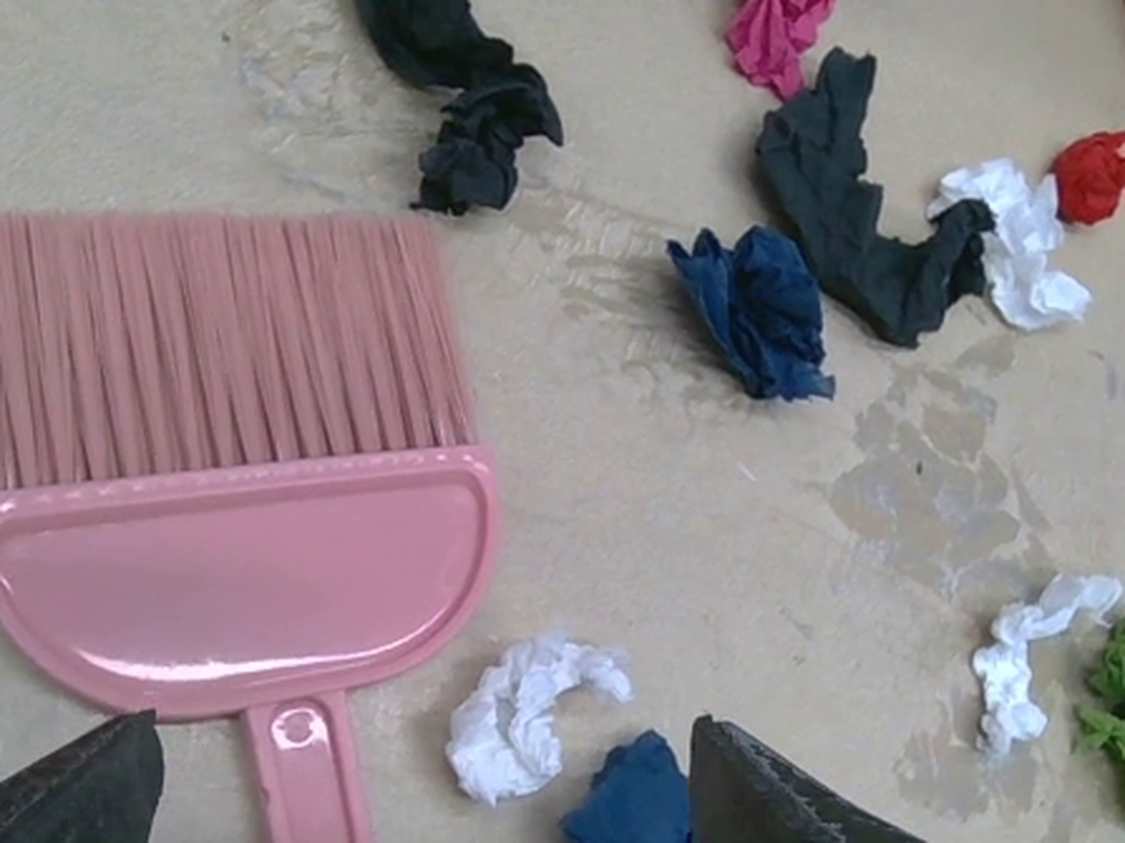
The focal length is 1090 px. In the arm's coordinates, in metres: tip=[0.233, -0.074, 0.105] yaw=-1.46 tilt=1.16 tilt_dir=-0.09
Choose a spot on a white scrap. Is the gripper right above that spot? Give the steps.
White scrap: at (529, 710)
Spot straight below the gripper: (254, 782)
Gap right in the picture ~ 0.061 m
Gap up in the picture ~ 0.017 m
Picture right, in the arm's axes = (cos(yaw), sin(yaw)) = (cos(-1.46), sin(-1.46)) = (0.111, -0.994)
Picture up, in the arm's axes = (-sin(yaw), cos(yaw)) = (0.994, 0.111)
Move = gap right * picture right + gap up * picture up = 0.061 * (0.111, -0.994) + 0.017 * (0.994, 0.111) = (0.024, -0.059) m
New position = tip + move = (0.233, -0.074) + (0.024, -0.059) = (0.257, -0.133) m
Distance to move = sqrt(0.024**2 + (-0.059)**2) = 0.064 m
Lined up (within 0.02 m)? 0.064 >= 0.02, so no
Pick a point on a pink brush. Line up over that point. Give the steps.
Pink brush: at (230, 552)
Spot straight below the gripper: (254, 782)
Gap right in the picture ~ -0.008 m
Gap up in the picture ~ 0.050 m
Picture right, in the arm's axes = (cos(yaw), sin(yaw)) = (cos(-1.46), sin(-1.46)) = (0.111, -0.994)
Picture up, in the arm's axes = (-sin(yaw), cos(yaw)) = (0.994, 0.111)
Move = gap right * picture right + gap up * picture up = -0.008 * (0.111, -0.994) + 0.050 * (0.994, 0.111) = (0.049, 0.014) m
New position = tip + move = (0.233, -0.074) + (0.049, 0.014) = (0.282, -0.060) m
Distance to move = sqrt(0.049**2 + 0.014**2) = 0.051 m
Already lined up (within 0.02 m)? 0.051 >= 0.02, so no
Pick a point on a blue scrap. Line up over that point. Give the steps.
Blue scrap: at (645, 829)
Spot straight below the gripper: (254, 782)
Gap right in the picture ~ 0.086 m
Gap up in the picture ~ -0.010 m
Picture right, in the arm's axes = (cos(yaw), sin(yaw)) = (cos(-1.46), sin(-1.46)) = (0.111, -0.994)
Picture up, in the arm's axes = (-sin(yaw), cos(yaw)) = (0.994, 0.111)
Move = gap right * picture right + gap up * picture up = 0.086 * (0.111, -0.994) + (-0.010) * (0.994, 0.111) = (0.000, -0.087) m
New position = tip + move = (0.233, -0.074) + (0.000, -0.087) = (0.233, -0.161) m
Distance to move = sqrt(0.000**2 + (-0.087)**2) = 0.087 m
Already lined up (within 0.02 m)? 0.087 >= 0.02, so no
